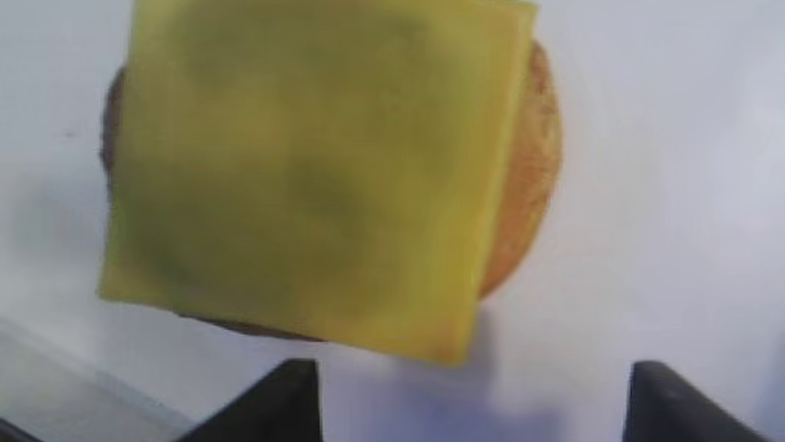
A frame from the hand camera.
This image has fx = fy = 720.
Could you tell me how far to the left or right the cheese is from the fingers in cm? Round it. left 3 cm
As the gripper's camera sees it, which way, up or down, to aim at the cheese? up
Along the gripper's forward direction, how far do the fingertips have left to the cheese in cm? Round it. 6 cm
